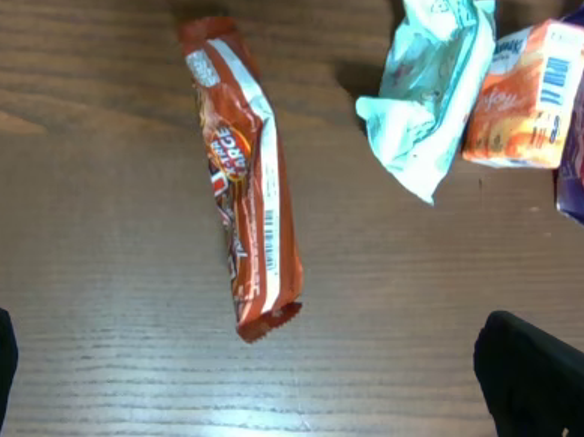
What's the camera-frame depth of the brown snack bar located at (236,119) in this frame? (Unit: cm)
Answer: 25.5 centimetres.
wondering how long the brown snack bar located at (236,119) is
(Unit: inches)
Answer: 6.6 inches.
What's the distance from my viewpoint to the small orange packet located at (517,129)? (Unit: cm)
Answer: 24.8 centimetres.
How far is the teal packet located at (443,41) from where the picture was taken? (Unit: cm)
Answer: 25.8 centimetres.
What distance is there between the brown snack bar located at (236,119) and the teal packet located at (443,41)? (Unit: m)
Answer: 0.118 metres.
